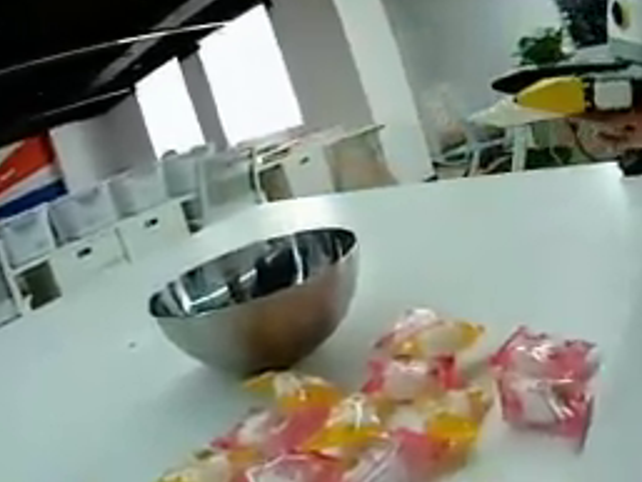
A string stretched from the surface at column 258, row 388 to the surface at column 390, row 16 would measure 541 centimeters.
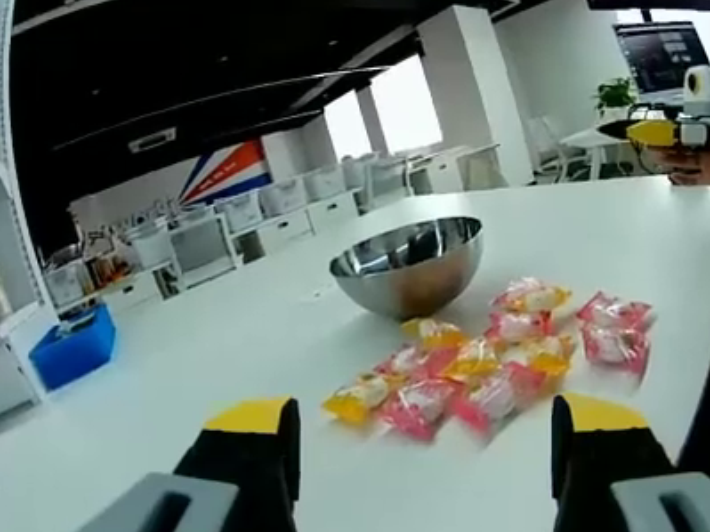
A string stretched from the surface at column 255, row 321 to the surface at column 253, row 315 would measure 3 centimeters.
